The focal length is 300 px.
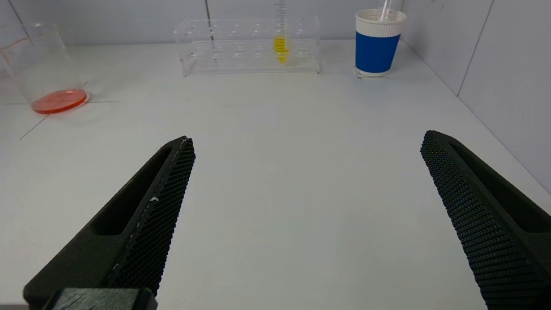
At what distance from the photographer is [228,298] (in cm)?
21.8

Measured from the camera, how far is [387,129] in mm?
378

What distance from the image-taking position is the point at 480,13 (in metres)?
0.379

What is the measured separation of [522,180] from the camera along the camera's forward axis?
298 millimetres

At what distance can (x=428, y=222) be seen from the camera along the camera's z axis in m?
0.262

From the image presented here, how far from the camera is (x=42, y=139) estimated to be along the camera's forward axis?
1.279 feet

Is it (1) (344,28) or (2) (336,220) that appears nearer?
(2) (336,220)

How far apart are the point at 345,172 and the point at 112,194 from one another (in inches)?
9.41

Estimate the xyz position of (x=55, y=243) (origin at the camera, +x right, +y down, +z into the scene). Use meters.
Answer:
(-0.188, 0.076, 0.262)

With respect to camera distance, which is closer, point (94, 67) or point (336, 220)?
point (336, 220)

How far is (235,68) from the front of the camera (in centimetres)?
53.2

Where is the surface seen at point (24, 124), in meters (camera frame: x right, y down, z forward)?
(-0.342, -0.042, 0.420)

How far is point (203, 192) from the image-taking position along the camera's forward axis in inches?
11.93

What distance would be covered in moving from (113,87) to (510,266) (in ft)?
1.814

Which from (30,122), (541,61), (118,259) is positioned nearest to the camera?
(118,259)

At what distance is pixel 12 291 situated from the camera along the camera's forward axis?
230 mm

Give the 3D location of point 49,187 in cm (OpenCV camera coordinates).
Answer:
(-23.4, 3.3, 31.9)

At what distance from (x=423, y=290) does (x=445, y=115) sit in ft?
0.881

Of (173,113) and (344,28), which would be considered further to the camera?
(344,28)

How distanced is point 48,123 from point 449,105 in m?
0.560

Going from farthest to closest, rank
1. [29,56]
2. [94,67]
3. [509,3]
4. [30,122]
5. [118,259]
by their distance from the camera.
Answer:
[94,67] > [30,122] > [29,56] > [509,3] > [118,259]

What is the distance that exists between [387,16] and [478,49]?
151mm

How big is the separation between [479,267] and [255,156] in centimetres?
27.5
